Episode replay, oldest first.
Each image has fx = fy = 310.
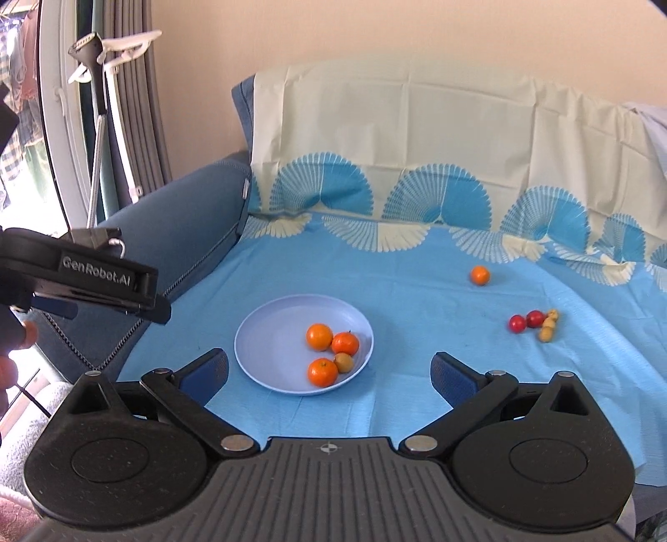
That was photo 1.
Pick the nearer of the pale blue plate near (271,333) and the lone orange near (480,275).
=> The pale blue plate
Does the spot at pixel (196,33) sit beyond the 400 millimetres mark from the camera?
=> Yes
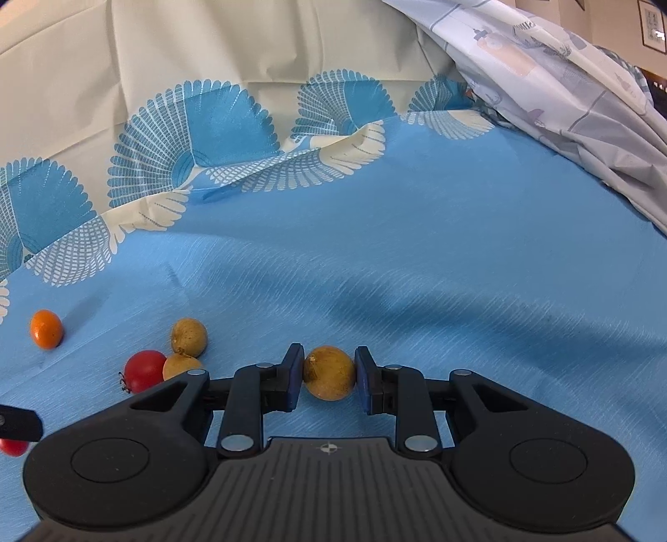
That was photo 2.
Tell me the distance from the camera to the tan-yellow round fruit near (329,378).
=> 121 millimetres
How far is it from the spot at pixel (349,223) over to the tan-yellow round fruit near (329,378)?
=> 183 millimetres
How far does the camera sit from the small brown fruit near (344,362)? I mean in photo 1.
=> 392 millimetres
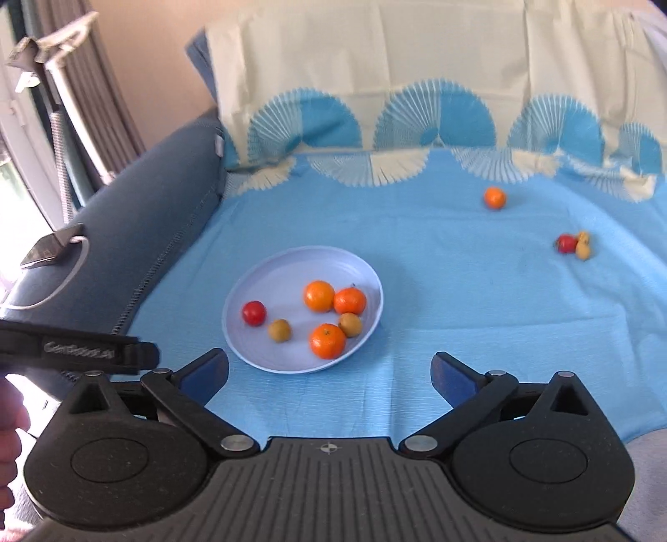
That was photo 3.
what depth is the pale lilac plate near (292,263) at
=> 435 millimetres
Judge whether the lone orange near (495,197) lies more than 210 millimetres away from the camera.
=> Yes
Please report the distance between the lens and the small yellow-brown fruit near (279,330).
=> 347 millimetres
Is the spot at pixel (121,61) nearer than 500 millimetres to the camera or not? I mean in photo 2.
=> Yes
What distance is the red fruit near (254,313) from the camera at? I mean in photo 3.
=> 369 millimetres
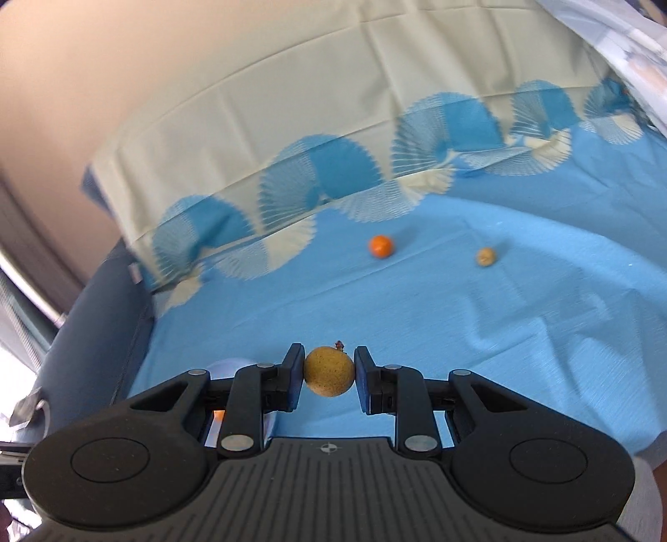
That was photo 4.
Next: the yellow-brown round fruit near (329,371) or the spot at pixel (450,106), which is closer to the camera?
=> The yellow-brown round fruit near (329,371)
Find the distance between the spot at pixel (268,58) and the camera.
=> 492 millimetres
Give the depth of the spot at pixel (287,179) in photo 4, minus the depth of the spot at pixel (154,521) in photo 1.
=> 581 millimetres
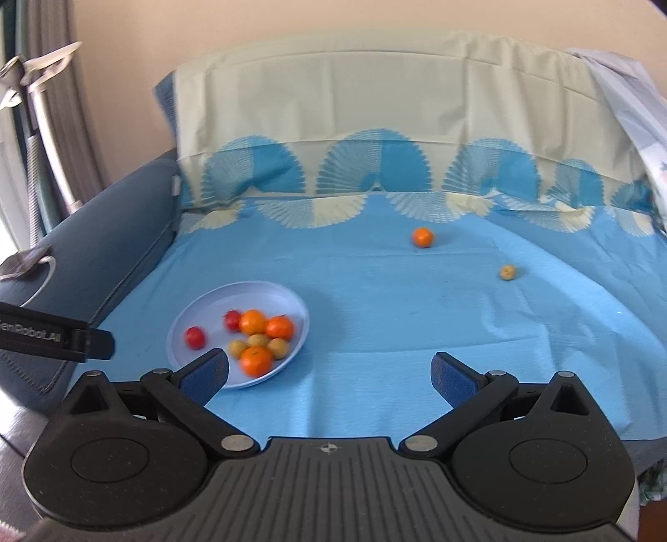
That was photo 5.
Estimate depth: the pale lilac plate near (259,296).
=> 462 millimetres
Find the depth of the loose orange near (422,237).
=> 533 millimetres
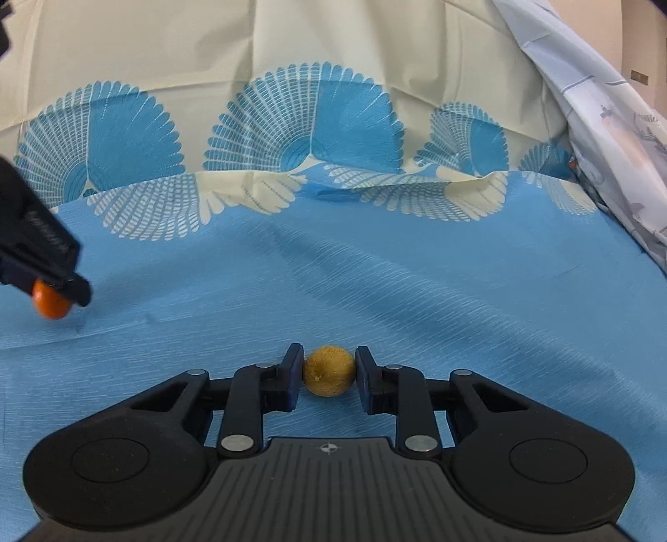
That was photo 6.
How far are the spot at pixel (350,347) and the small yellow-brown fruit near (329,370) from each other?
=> 49 millimetres
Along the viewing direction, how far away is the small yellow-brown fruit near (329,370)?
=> 127 millimetres
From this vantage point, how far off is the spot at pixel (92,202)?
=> 270 millimetres
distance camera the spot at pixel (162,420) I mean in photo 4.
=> 61 millimetres
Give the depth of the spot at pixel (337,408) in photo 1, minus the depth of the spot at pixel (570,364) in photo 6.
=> 233 millimetres
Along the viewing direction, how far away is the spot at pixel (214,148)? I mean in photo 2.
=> 390 millimetres
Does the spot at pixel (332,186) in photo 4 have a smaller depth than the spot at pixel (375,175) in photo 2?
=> No
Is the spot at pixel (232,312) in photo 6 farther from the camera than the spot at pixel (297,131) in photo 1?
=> No
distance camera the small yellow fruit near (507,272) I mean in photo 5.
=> 448 millimetres
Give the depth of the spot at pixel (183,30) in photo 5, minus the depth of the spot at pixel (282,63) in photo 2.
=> 212 millimetres
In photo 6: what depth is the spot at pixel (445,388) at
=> 88 millimetres
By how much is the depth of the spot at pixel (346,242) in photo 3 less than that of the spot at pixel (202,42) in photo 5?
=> 172 millimetres
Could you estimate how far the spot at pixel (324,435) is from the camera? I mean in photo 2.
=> 134 millimetres
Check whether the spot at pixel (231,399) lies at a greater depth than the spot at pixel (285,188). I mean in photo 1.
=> No
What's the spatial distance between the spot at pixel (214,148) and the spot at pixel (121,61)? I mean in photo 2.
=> 205 millimetres
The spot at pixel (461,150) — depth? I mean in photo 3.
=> 569 millimetres
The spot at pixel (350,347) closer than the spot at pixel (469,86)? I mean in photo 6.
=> Yes
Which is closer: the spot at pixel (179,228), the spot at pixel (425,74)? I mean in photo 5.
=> The spot at pixel (425,74)
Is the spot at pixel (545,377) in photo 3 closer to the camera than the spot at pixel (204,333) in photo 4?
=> Yes
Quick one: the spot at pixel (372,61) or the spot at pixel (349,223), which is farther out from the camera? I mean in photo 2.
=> The spot at pixel (372,61)
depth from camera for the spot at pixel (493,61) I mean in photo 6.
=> 411 millimetres
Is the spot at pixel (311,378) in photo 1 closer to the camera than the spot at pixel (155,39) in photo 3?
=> Yes
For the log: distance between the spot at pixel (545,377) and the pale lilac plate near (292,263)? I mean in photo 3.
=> 352 millimetres
